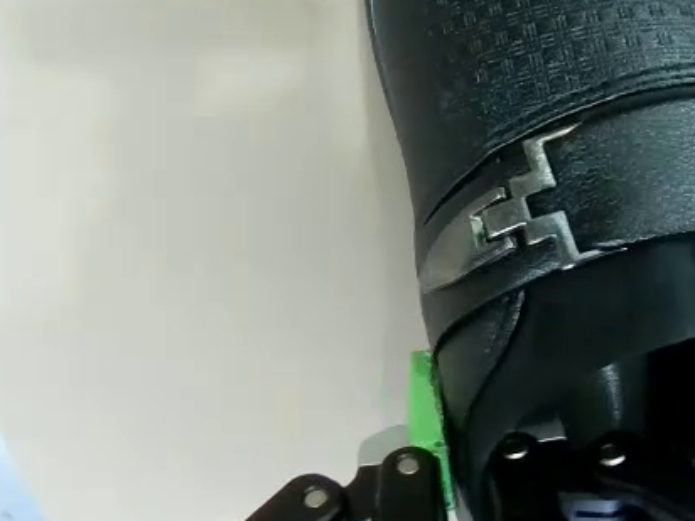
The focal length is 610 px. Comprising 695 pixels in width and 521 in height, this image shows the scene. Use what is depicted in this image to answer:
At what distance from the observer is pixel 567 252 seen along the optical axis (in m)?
0.099

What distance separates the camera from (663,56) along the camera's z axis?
9.6cm

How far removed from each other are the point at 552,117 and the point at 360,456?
136 mm

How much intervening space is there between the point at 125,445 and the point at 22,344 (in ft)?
0.161

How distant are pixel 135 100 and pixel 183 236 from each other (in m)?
0.040

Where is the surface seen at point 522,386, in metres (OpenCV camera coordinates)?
(0.031, 0.023, 0.105)

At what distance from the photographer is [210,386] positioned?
186 millimetres

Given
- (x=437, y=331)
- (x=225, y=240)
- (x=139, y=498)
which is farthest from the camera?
(x=139, y=498)

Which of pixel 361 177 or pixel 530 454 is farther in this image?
pixel 361 177

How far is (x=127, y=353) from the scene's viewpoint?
0.178 m

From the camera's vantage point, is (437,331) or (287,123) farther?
(287,123)

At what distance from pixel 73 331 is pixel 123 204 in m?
0.045

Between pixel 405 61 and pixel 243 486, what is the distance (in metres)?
0.153

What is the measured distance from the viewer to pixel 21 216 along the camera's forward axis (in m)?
0.157

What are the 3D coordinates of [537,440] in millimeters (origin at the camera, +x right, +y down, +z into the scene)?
(38, 37, 116)

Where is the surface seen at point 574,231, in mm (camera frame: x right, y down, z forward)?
(39, -5, 99)

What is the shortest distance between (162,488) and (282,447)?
0.157 feet

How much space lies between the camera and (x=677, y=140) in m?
0.094

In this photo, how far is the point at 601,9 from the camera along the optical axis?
100mm

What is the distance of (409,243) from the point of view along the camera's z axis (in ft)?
0.570

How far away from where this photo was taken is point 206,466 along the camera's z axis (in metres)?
0.198

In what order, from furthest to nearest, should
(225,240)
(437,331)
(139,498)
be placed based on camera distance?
(139,498)
(225,240)
(437,331)

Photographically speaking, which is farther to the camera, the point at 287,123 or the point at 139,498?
the point at 139,498
